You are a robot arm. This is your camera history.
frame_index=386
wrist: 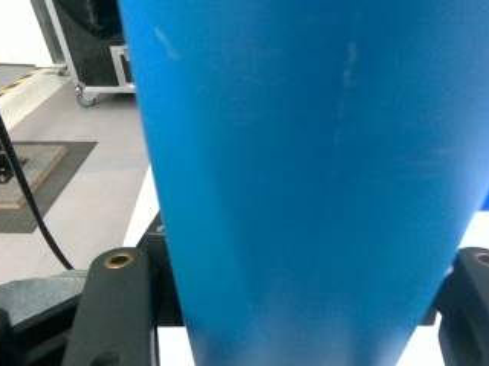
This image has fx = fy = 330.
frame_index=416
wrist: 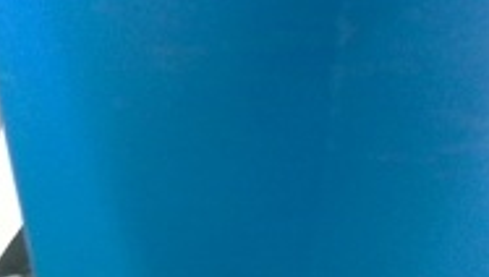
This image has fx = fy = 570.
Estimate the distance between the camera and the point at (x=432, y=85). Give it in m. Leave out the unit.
0.04
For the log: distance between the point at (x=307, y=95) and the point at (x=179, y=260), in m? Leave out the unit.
0.02
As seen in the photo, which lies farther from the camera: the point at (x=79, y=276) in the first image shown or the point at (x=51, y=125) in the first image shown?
point at (x=51, y=125) in the first image shown
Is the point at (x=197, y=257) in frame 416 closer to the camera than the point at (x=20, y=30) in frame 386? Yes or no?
yes
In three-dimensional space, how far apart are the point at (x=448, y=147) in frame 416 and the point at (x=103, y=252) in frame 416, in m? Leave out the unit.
0.03
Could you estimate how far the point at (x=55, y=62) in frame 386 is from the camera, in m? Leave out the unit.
2.28
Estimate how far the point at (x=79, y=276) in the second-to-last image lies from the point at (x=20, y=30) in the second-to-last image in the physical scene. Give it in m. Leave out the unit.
2.48
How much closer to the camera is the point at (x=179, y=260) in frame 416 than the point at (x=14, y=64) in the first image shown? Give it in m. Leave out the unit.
2.30
